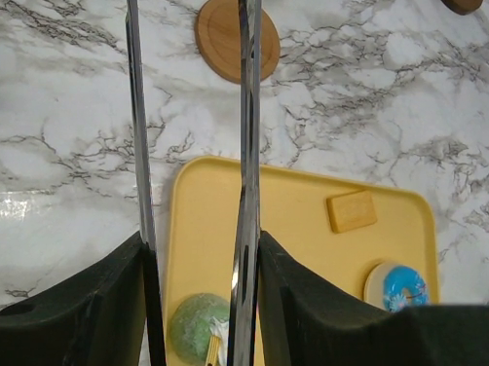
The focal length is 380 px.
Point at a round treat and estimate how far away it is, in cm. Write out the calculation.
Location: (190, 323)
Endpoints: (179, 356), (213, 294)
Size in the image = sqrt((213 - 179)**2 + (356 - 294)**2) = 71 px
Real size ~ 5.2 cm
Depth = focal length * real size / size in the image = 380 * 5.2 / 71 = 27.8 cm
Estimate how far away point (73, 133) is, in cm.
29.0
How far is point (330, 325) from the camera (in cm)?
5.6
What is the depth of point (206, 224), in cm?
32.1
